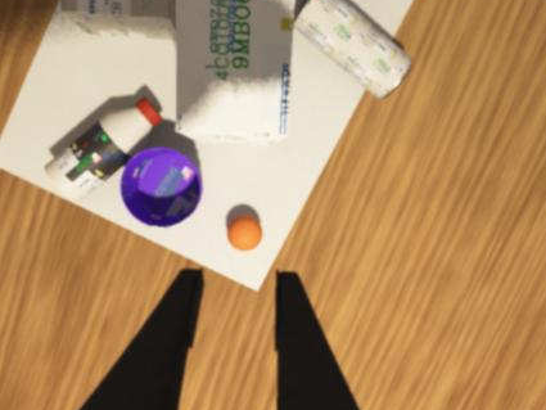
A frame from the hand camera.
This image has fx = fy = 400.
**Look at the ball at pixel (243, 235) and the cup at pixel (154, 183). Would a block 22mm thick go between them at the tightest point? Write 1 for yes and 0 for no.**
1

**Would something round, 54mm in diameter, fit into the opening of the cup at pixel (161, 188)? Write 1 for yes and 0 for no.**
1

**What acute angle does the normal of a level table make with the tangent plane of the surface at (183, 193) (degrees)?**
90

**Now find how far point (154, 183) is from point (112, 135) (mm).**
76

